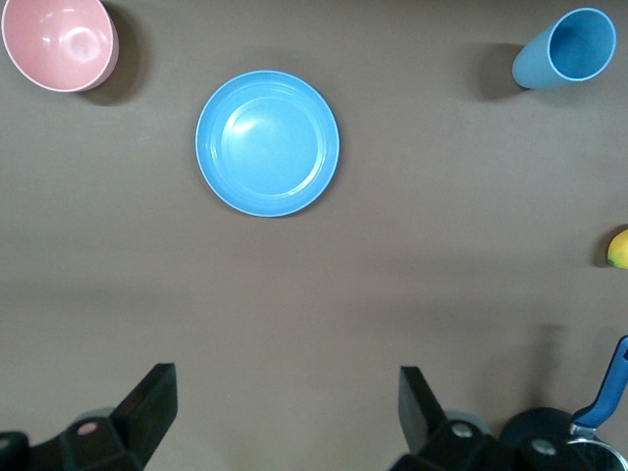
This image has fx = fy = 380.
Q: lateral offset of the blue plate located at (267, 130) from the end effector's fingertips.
5.5 cm to the left

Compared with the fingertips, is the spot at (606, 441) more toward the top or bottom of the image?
bottom

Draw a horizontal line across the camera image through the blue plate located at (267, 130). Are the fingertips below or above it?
below

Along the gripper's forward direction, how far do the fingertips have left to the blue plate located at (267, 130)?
39.7 cm

